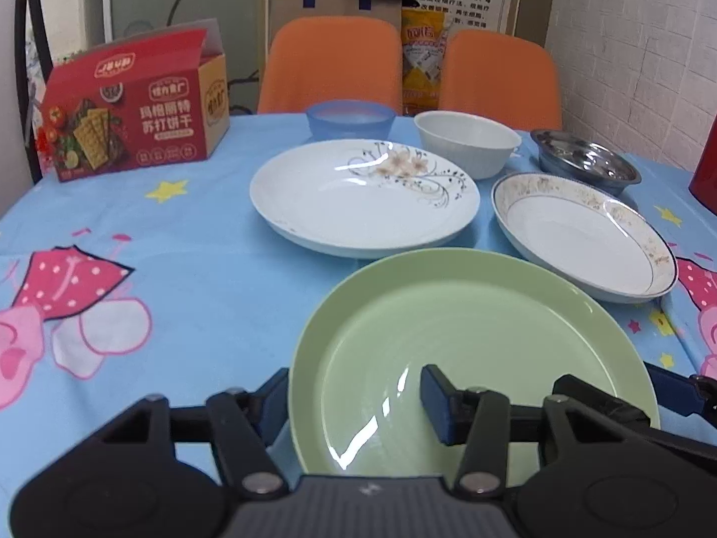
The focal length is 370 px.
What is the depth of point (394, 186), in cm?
32.8
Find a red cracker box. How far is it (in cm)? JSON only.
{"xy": [131, 112], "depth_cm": 31.1}
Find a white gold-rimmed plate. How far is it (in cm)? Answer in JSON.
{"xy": [581, 237], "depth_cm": 29.8}
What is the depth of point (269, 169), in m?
0.290
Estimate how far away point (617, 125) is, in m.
0.800
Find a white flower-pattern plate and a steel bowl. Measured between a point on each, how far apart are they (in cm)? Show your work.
White flower-pattern plate: pixel (361, 197), depth ≈ 31.3 cm
Steel bowl: pixel (585, 159), depth ≈ 39.2 cm
Difference across the image ≈ 28.6 cm
Depth difference = 39.2 - 31.3 = 7.9 cm
Distance = sqrt(difference across the image^2 + depth difference^2) = sqrt(28.6^2 + 7.9^2) = 29.7 cm
